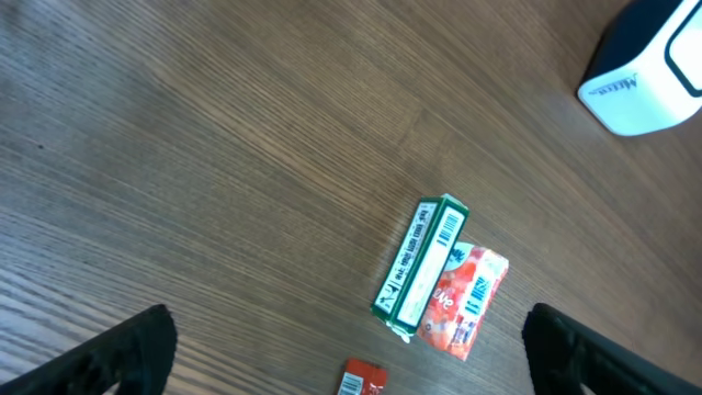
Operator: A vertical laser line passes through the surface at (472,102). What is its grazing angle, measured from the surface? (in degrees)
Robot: 90°
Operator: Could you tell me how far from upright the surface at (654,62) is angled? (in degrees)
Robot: 60°
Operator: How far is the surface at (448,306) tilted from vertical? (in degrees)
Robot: 22°
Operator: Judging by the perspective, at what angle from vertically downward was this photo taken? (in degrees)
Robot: 23°
